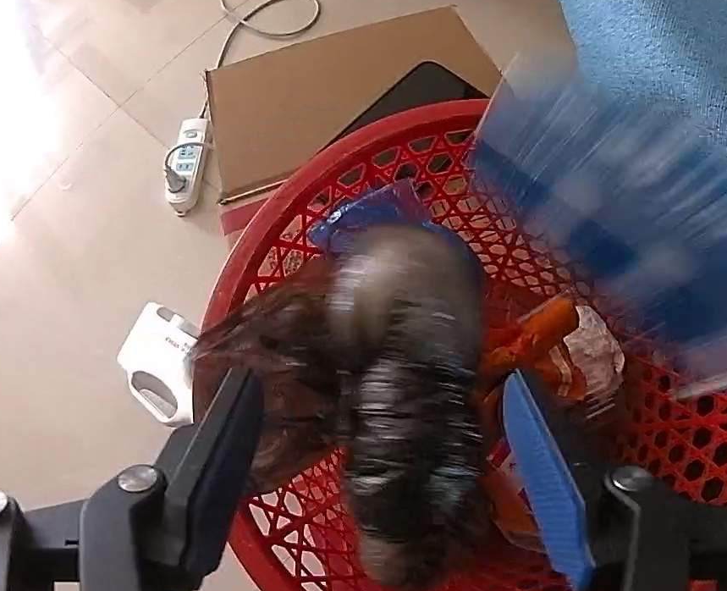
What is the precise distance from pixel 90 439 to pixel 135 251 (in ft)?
1.02

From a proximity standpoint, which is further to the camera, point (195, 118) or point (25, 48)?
point (25, 48)

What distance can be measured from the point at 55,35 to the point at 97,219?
598 millimetres

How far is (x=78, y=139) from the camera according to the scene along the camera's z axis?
2.866 feet

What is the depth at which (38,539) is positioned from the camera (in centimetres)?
6.4

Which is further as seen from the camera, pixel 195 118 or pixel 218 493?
pixel 195 118

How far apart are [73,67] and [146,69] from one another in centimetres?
21.8

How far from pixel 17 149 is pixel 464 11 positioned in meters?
0.96

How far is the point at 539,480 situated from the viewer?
0.285ft

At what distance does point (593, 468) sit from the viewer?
0.257 feet

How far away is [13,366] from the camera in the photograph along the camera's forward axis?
0.74 m

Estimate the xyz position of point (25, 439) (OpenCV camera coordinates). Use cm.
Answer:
(-55.7, 25.0, 70.6)

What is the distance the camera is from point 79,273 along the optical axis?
30.90 inches

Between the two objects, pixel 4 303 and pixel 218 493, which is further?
pixel 4 303

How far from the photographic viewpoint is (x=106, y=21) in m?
0.97

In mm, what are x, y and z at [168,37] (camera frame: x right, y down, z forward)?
(-411, -523, 927)

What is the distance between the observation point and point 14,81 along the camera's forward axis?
957 mm
